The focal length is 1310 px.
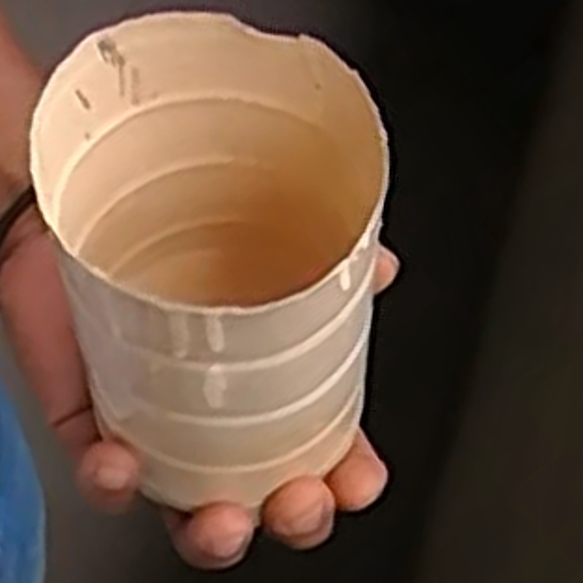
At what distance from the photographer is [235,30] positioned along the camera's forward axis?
33.3 cm

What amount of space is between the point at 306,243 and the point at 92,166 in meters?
0.08

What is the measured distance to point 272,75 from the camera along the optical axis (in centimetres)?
34.6

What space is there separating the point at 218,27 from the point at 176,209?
70 millimetres

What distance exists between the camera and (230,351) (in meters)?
0.31

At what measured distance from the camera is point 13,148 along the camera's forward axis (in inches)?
17.41

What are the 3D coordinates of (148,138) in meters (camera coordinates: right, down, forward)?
(-0.040, -0.042, 0.365)

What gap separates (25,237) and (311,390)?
0.14 meters

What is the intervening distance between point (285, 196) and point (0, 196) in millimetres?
103

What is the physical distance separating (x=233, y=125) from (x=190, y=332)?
0.275 feet

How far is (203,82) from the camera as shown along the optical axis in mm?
350

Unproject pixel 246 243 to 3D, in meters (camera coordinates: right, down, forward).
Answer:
(-0.015, -0.015, 0.422)

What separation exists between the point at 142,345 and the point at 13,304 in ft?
0.42

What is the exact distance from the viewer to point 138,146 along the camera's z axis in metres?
0.37

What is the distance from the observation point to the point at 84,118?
0.34 m

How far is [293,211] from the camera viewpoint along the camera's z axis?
409 mm

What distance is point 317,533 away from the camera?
0.39 m

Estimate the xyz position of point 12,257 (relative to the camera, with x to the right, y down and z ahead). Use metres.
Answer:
(-0.093, -0.011, 0.433)
